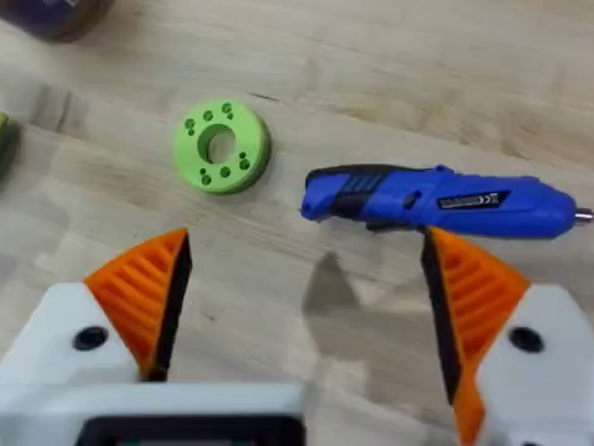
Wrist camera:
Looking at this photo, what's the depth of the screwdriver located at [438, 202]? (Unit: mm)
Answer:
Approximately 337 mm
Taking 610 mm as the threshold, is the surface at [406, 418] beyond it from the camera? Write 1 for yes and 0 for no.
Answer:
0
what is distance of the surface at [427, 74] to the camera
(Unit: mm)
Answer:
Approximately 394 mm
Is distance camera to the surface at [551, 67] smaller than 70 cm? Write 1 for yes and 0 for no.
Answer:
1
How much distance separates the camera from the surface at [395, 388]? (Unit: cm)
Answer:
Approximately 37.0 cm
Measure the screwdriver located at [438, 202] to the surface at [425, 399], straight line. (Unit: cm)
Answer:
Approximately 15.9 cm
